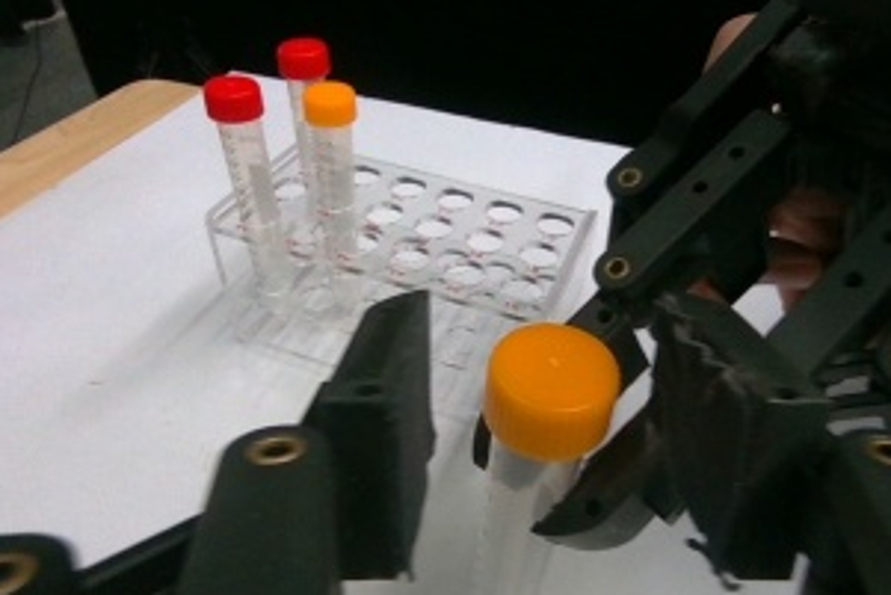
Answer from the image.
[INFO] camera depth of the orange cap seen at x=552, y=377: 97 mm
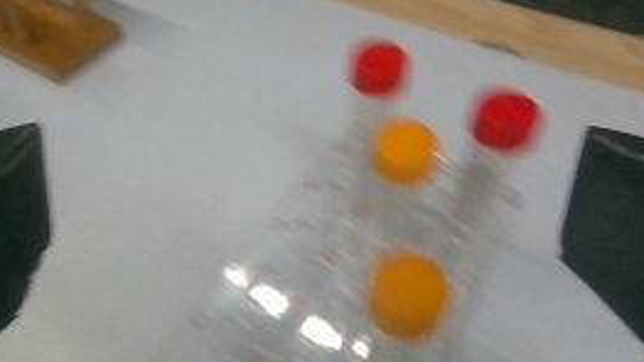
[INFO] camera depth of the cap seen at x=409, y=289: 135 mm
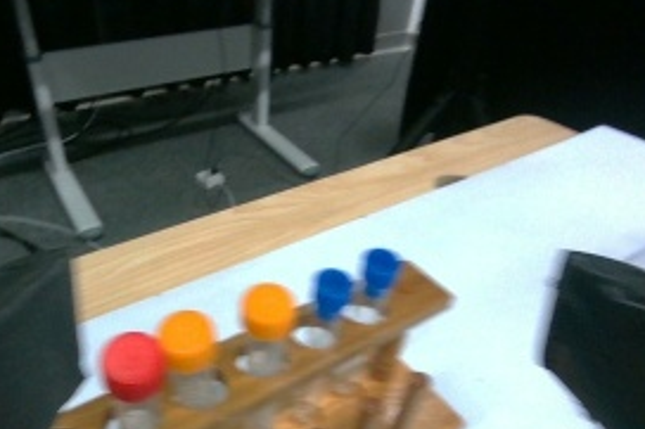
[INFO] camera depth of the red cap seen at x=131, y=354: 164 mm
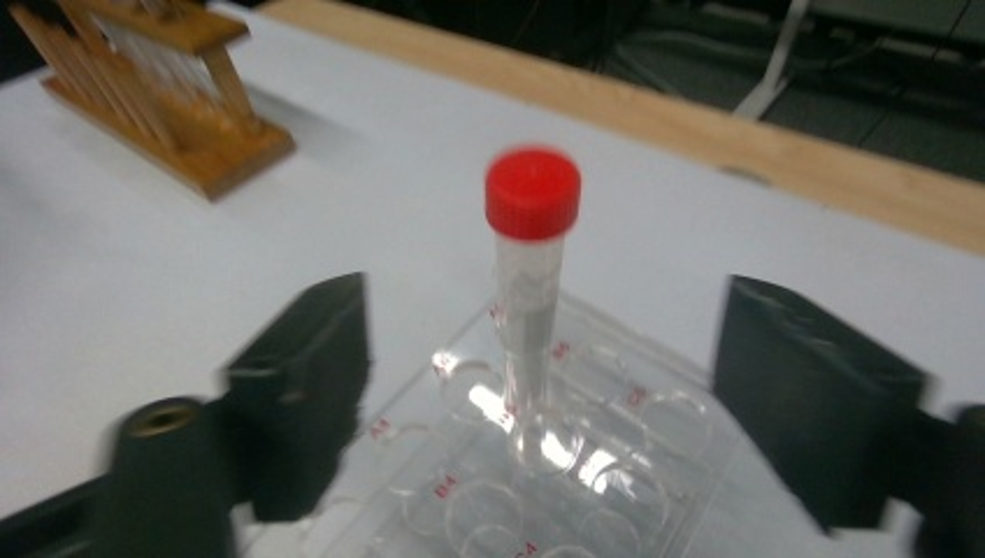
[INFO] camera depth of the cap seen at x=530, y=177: 107 mm
